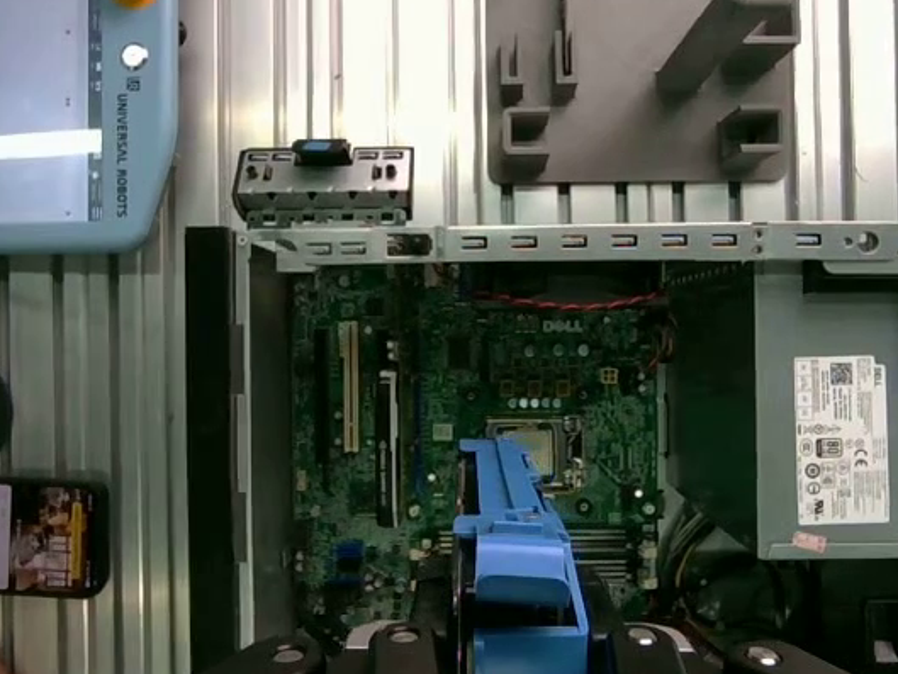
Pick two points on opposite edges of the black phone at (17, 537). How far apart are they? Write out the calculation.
Actual size: about 7.8 cm
Opposite edges: (17, 479), (17, 593)
Size in pixels = 593 - 479 = 114 px
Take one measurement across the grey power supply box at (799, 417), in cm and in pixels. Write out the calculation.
Actual size: about 13.5 cm
Opposite edges: (799, 265), (799, 557)
Size in pixels = 557 - 265 = 292 px
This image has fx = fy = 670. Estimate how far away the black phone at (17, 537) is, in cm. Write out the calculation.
Distance from the camera = focal length * actual size / size in pixels = 670 * 7.8 / 114 = 45.8 cm
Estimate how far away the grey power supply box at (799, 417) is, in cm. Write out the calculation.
Distance from the camera = focal length * actual size / size in pixels = 670 * 13.5 / 292 = 31.0 cm
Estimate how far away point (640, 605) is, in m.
0.445
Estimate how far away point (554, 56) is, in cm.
45.8
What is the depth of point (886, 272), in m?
0.296
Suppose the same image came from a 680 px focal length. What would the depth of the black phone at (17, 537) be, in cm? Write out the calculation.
Distance from the camera = focal length * actual size / size in pixels = 680 * 7.8 / 114 = 46.5 cm
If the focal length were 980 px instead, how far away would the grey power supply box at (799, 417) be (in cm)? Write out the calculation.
Distance from the camera = focal length * actual size / size in pixels = 980 * 13.5 / 292 = 45.3 cm
